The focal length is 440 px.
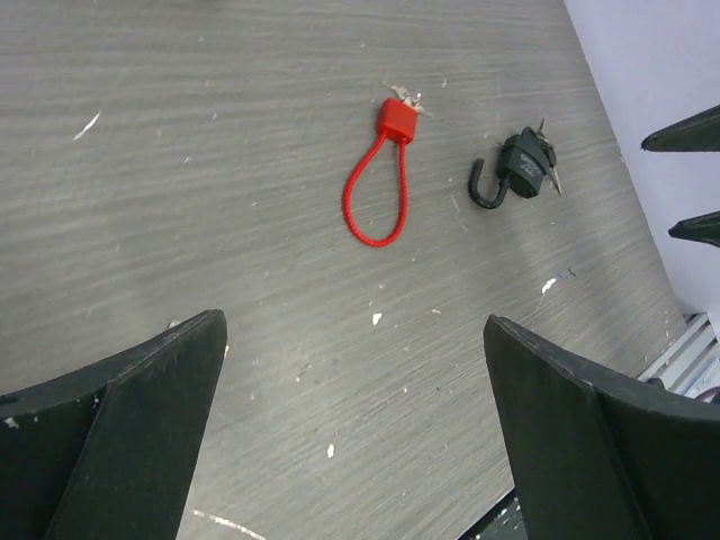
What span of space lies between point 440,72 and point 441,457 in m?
0.383

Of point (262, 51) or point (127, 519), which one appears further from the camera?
point (262, 51)

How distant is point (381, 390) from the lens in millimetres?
348

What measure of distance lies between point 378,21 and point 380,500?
0.434 m

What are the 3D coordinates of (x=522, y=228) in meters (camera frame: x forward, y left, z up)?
(0.486, -0.179, 0.048)

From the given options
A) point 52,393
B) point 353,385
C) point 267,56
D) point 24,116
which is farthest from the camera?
point 267,56

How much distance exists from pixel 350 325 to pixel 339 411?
65 mm

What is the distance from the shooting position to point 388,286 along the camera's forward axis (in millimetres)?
374

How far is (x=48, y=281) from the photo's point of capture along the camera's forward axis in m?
0.249

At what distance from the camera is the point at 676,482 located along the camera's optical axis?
0.060 m

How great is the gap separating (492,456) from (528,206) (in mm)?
273

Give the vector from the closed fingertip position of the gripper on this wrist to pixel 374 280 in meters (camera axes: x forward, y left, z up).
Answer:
(0.218, -0.014, 0.010)

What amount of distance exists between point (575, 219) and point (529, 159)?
0.123m

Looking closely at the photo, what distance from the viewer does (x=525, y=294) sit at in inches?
18.33

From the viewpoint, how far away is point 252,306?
0.308 m

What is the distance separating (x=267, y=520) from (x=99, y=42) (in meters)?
0.335

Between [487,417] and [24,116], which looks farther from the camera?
[487,417]

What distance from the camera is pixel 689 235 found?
0.254 meters

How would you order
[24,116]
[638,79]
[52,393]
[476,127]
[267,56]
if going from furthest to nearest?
[638,79] → [476,127] → [267,56] → [24,116] → [52,393]

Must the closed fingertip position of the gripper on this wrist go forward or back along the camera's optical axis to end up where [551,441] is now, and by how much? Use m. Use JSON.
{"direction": "back", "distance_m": 0.052}

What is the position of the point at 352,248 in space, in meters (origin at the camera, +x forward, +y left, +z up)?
(0.363, 0.006, 0.020)

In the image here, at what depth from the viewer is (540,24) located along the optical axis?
0.607m

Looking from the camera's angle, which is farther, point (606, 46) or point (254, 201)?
point (606, 46)

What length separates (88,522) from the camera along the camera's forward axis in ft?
0.257

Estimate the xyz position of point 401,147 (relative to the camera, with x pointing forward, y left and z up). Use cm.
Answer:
(40.3, -3.7, 11.4)

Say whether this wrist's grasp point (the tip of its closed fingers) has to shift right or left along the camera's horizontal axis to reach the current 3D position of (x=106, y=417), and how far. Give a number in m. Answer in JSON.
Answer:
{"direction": "left", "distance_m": 0.044}

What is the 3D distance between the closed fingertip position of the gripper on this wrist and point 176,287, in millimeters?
179
